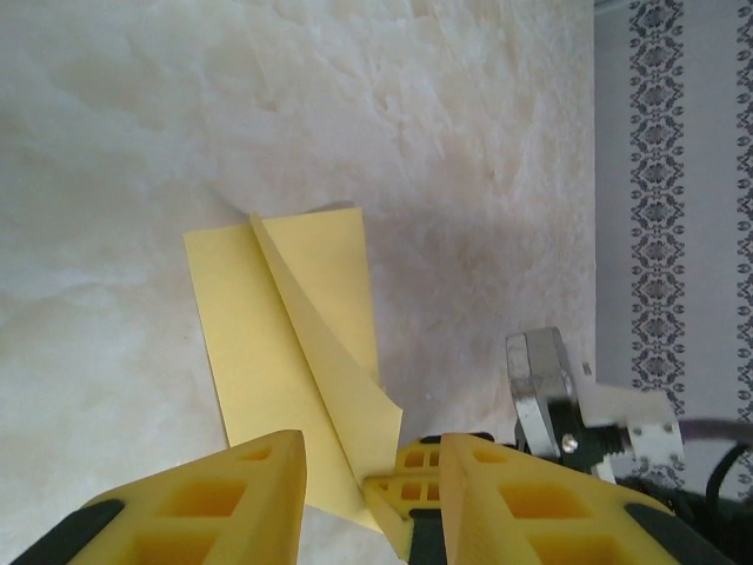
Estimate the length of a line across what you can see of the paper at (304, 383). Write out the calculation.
True size ≈ 14.5 cm
Edge pixels: (271, 219), (330, 511)
Size in pixels = √((330 - 271)² + (511 - 219)²) = 298 px
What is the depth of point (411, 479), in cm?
22.9
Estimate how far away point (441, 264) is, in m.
0.318
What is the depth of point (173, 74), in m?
0.164
